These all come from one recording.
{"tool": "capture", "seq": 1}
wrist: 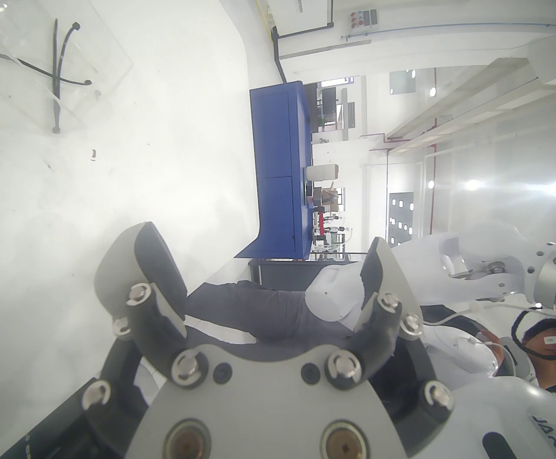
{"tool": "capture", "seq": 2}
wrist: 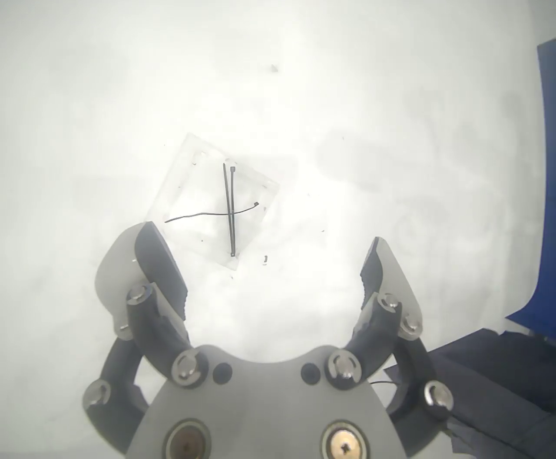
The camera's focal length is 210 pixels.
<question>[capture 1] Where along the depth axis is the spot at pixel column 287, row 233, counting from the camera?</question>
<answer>about 0.78 metres</answer>
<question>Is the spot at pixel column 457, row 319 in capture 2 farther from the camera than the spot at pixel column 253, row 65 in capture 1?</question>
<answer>no</answer>
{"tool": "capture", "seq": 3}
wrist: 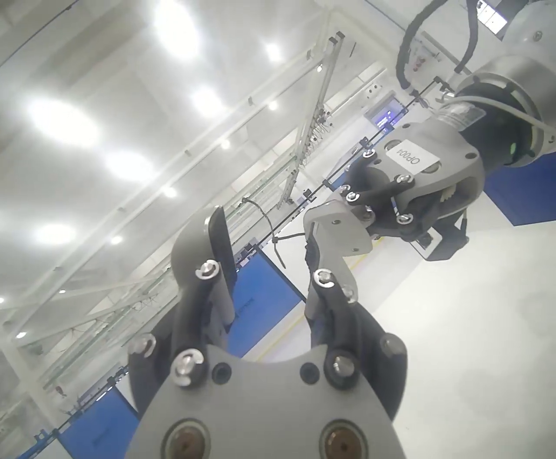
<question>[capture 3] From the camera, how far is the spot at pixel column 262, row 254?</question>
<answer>about 3.10 metres</answer>
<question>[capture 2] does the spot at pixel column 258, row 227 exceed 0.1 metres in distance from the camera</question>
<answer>yes</answer>
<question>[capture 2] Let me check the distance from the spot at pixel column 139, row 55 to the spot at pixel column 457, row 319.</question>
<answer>about 0.56 metres</answer>
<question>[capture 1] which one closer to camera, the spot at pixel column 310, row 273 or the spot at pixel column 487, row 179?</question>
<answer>the spot at pixel column 310, row 273</answer>
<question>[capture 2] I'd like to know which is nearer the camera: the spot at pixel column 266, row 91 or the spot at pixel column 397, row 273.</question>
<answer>the spot at pixel column 397, row 273</answer>
